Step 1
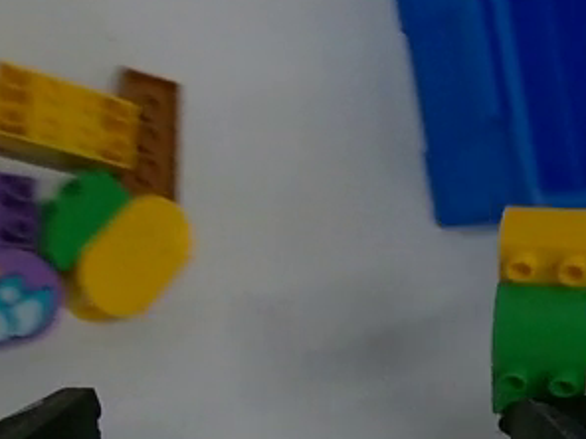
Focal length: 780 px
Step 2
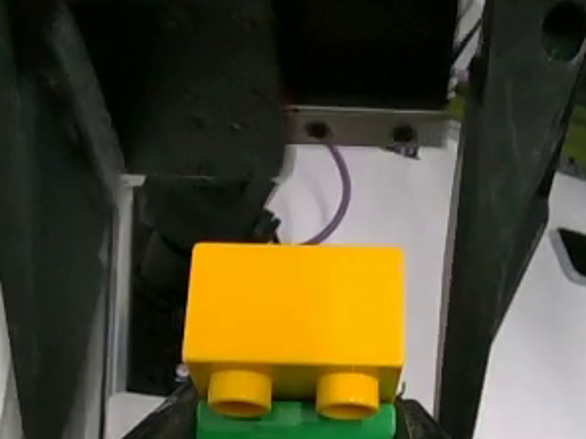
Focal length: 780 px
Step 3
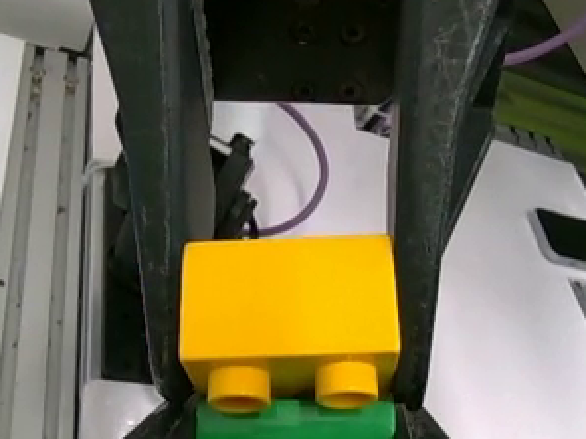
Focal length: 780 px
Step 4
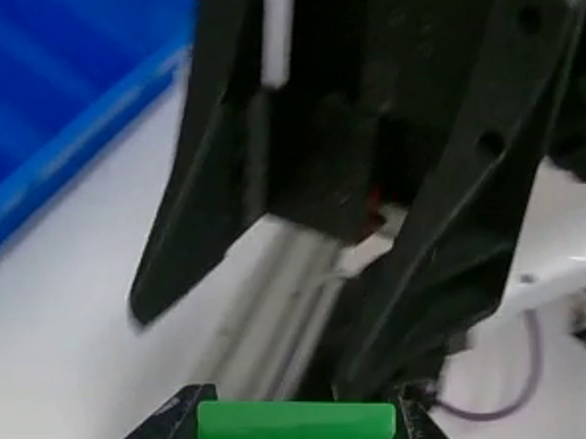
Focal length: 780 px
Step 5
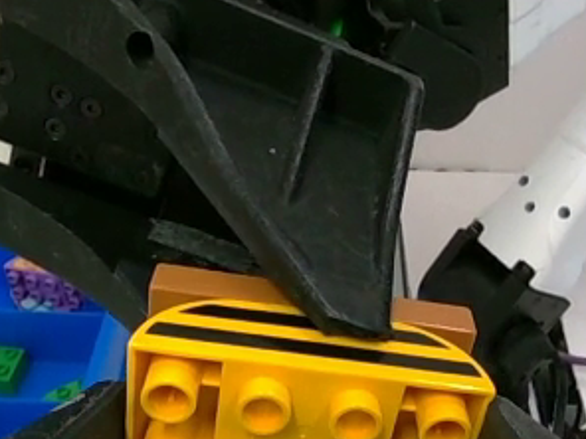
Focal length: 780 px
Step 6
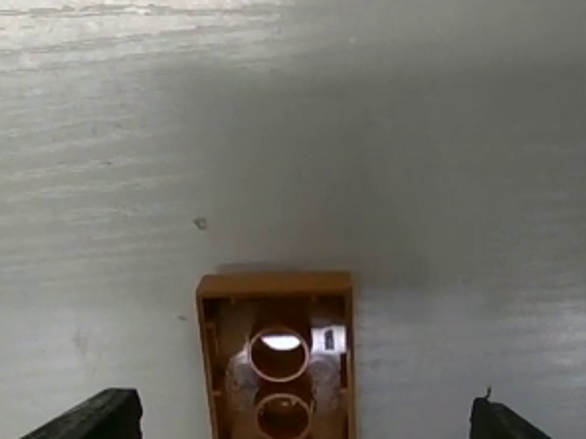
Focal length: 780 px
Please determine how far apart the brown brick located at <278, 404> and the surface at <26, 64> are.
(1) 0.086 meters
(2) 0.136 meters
1

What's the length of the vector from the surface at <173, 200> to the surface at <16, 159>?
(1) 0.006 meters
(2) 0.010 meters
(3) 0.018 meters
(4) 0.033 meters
4

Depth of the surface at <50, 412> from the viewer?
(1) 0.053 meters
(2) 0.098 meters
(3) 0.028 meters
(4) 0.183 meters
4

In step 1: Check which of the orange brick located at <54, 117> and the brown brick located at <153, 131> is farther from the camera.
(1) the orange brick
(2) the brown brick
2

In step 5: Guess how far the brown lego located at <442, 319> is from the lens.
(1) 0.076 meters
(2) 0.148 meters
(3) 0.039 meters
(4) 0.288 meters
2

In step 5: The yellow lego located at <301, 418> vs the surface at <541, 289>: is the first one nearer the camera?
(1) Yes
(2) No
1

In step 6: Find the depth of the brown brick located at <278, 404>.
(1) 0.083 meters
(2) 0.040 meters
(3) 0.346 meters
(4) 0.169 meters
4

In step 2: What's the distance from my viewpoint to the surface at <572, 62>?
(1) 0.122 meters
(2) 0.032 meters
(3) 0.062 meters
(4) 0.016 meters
1

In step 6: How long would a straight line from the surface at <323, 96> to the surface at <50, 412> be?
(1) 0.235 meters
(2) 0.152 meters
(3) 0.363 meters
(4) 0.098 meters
4

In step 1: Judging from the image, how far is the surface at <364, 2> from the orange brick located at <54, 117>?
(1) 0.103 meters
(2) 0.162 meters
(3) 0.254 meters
3

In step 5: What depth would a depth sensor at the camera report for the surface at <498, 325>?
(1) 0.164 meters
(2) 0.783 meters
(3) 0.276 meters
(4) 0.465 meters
4

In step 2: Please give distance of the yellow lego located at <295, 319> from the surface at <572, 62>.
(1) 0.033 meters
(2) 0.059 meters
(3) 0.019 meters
2

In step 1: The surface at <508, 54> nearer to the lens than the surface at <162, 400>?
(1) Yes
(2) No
2

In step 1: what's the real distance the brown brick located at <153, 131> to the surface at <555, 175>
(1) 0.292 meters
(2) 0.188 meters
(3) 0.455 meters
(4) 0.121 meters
1

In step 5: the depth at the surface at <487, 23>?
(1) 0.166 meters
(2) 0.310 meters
2

